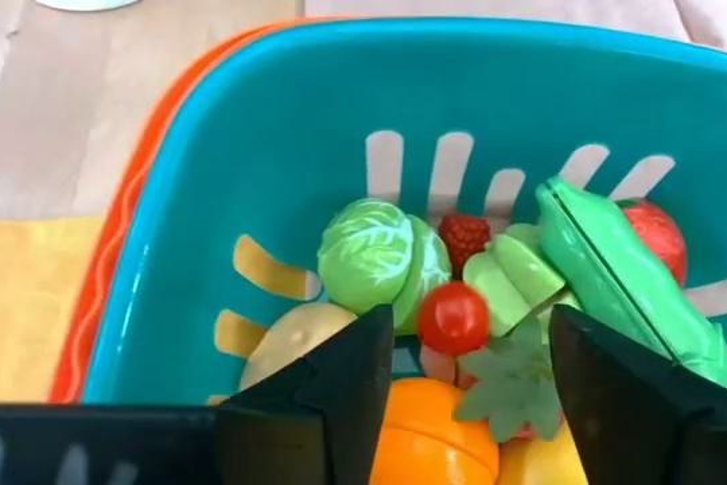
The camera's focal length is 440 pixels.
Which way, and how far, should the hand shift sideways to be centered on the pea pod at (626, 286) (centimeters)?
From here, 5.8 centimeters right.
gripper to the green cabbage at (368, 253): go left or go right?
I'd say left.
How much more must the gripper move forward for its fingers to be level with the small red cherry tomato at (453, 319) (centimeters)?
Looks like 3.2 centimeters.
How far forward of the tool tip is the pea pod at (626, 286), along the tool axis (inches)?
Estimated 1.5 inches.
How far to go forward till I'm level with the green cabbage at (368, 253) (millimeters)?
The green cabbage at (368, 253): 53 millimeters.
